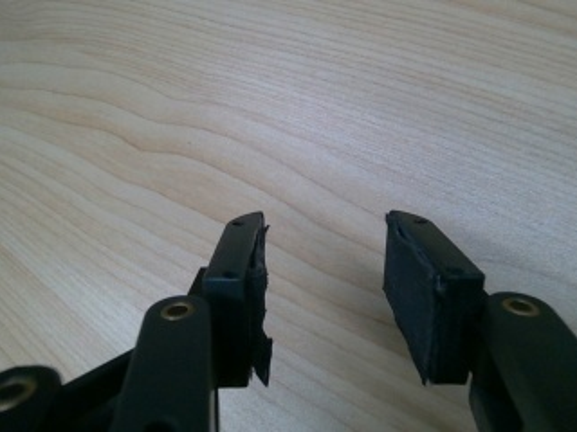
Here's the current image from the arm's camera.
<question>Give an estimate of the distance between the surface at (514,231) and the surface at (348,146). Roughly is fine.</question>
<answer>around 6 centimetres</answer>
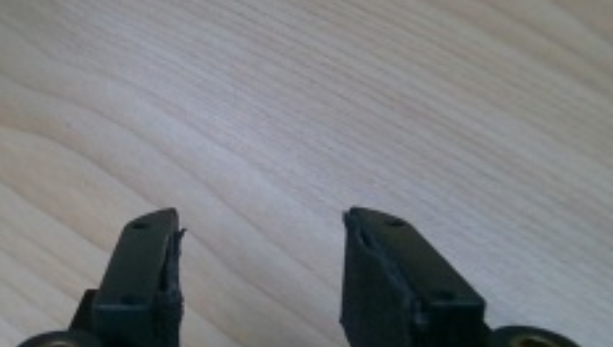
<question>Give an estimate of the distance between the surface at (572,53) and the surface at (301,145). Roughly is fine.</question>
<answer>around 8 centimetres</answer>
